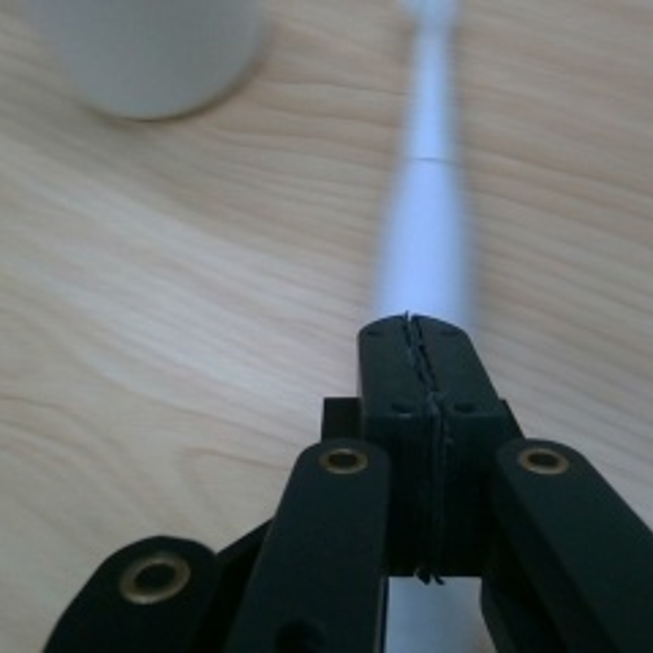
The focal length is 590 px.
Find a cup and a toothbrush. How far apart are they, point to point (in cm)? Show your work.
Cup: pixel (156, 55), depth ≈ 17.1 cm
Toothbrush: pixel (425, 278), depth ≈ 15.9 cm
Difference in the image plane ≈ 10.1 cm
Depth difference = 17.1 - 15.9 = 1.2 cm
Straight-line distance = sqrt(difference in the image plane^2 + depth difference^2) = sqrt(10.1^2 + 1.2^2) = 10.2 cm
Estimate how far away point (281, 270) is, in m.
0.17
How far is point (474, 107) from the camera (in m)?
0.18
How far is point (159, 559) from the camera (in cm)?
5.8
